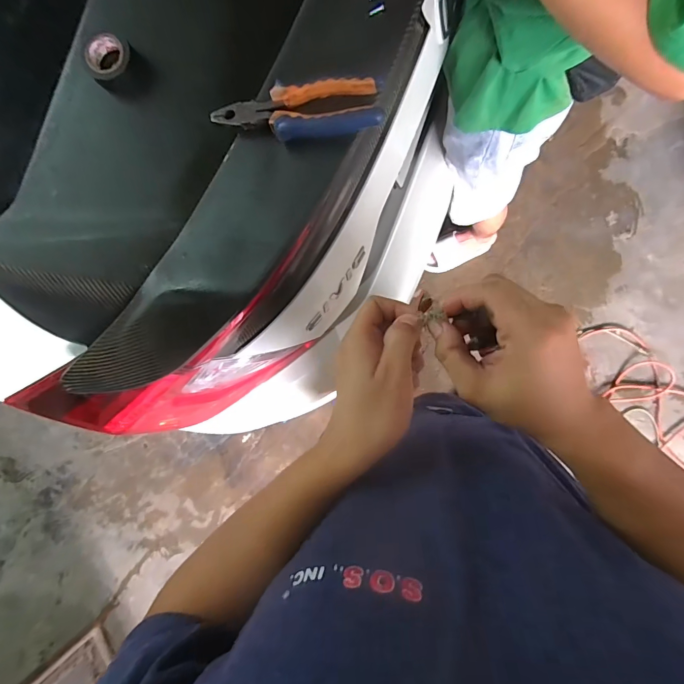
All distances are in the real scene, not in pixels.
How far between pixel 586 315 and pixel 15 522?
93.78 inches

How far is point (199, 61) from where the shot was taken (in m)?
0.452

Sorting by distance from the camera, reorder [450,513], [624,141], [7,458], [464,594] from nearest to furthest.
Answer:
[464,594] < [450,513] < [624,141] < [7,458]

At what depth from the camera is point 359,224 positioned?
58.4cm

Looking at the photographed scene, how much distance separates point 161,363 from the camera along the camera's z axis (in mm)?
443

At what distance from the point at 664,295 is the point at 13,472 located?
8.427 feet

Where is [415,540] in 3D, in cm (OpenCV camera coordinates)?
(4.8, 12.9, 24.6)

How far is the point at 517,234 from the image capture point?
54.14 inches

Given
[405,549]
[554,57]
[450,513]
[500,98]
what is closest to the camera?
[405,549]

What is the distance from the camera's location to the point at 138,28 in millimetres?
452

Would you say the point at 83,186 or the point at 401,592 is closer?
the point at 401,592

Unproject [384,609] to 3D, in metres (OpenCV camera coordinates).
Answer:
(0.022, 0.141, 0.199)

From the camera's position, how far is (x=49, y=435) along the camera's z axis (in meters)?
1.574

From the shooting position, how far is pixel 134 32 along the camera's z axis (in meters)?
0.452

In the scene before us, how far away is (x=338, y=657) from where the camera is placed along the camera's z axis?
0.181 metres

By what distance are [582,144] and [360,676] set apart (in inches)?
66.63

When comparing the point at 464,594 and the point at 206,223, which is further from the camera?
the point at 206,223

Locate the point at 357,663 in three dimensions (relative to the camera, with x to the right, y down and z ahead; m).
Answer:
(0.007, 0.151, 0.178)

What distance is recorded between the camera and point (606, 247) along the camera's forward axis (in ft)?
4.419

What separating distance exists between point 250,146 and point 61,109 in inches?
9.86

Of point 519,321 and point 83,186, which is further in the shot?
point 83,186

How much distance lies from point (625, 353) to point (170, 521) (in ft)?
5.792

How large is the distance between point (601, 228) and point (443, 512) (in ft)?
4.838
